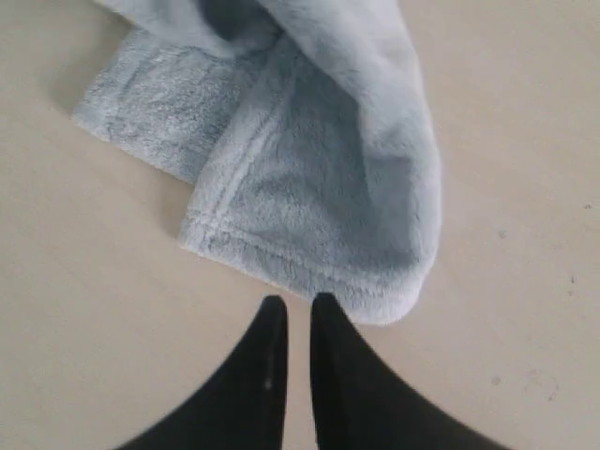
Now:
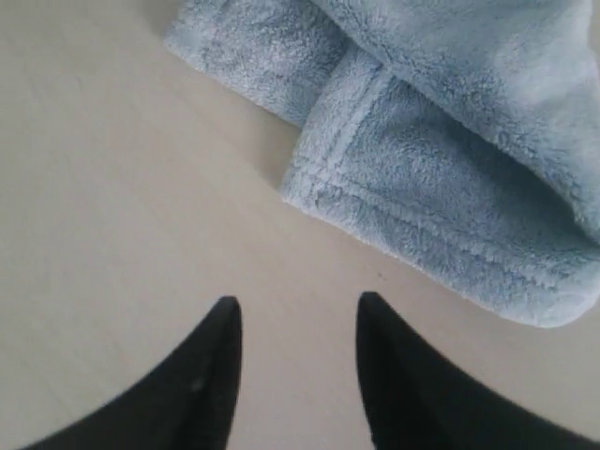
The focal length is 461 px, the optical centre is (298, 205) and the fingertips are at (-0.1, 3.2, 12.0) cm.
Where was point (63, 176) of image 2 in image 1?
out of view
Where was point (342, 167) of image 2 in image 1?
[228, 216]
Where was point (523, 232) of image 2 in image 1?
[359, 257]
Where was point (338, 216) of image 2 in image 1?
[227, 256]
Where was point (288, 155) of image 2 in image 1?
[183, 209]
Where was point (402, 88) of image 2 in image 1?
[272, 153]
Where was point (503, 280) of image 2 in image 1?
[347, 293]
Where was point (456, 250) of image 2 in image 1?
[314, 275]
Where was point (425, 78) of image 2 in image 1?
[289, 143]
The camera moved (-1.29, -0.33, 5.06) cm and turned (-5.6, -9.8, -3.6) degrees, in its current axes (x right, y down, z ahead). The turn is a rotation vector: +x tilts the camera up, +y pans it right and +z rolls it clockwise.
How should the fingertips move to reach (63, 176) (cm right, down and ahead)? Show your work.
Same point in image 1: out of view, so can't triangulate
Depth by eye ≈ 23.9 cm
Right of the camera = (x - centre x) · depth / focal length = (63 - 298) · 23.9 / 461 = -12.2 cm
Down from the camera = (y - centre y) · depth / focal length = (176 - 205) · 23.9 / 461 = -1.5 cm
From the fingertips = (right, down, depth) - fingertips = (-12.2, -1.5, 23.9) - (-0.1, 3.2, 12.0) = (-12.1, -4.7, 11.9) cm
Between the fingers? no
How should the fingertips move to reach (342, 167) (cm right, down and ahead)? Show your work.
Same point in image 1: (228, 216)
Lens distortion: small
Without the rotation = (228, 216) rotated by (5.6, 9.8, 3.6) degrees = (308, 169)
Disparity in x = 308 - 342 = -34 px
Pixels from centre = 308 - 298 = 10 px
Depth = (focal length · move right - pixels from centre · move ahead) / disparity = (461 · (-1.29) - 10 · 5.06) / (-34) = (-594.69 - 50.6) / (-34) = -645.29 / (-34) = 19.0 cm
Right of the camera = (x - centre x) · depth / focal length = (342 - 298) · 19.0 / 461 = 1.8 cm
Down from the camera = (y - centre y) · depth / focal length = (167 - 205) · 19.0 / 461 = -1.6 cm
From the fingertips = (right, down, depth) - fingertips = (1.8, -1.6, 19.0) - (-0.1, 3.2, 12.0) = (1.9, -4.8, 7.0) cm
Between the fingers? no
